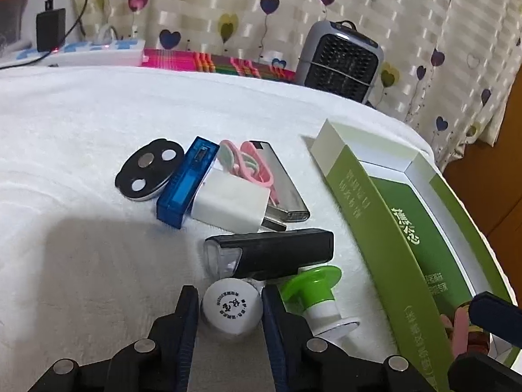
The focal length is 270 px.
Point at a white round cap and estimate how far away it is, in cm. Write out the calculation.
Pixel: (231, 306)
Edge pixels: (226, 278), (238, 338)
Size in the image = sqrt((238 - 226)^2 + (338 - 278)^2) = 61 px
Actual size: about 2.6 cm
Distance = focal length * actual size / size in the image = 270 * 2.6 / 61 = 11.5 cm
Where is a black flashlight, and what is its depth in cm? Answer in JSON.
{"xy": [272, 252], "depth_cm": 12.7}
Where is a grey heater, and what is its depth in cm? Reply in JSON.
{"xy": [343, 60], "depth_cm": 30.5}
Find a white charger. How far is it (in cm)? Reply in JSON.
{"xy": [233, 201], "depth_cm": 14.7}
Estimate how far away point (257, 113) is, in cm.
25.5
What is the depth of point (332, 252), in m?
0.138
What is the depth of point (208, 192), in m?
0.147
